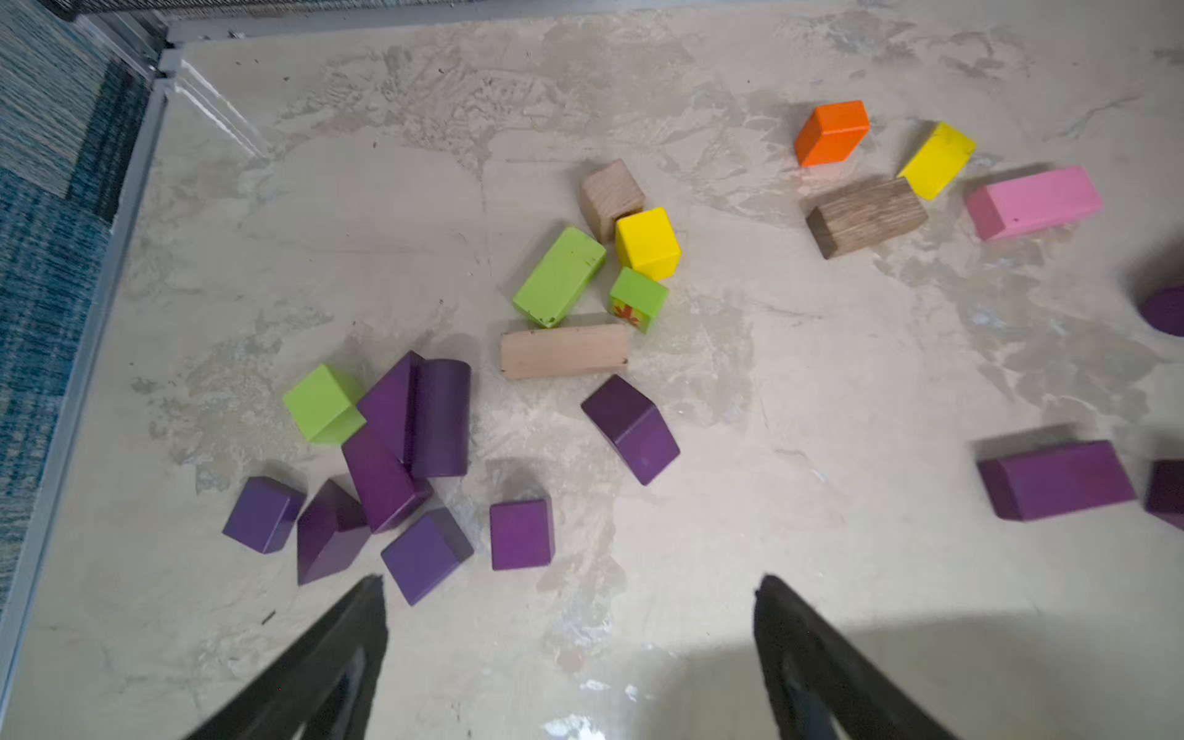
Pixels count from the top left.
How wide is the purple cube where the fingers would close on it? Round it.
3 centimetres

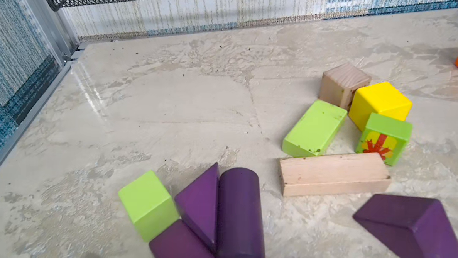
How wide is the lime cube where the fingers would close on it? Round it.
3 centimetres

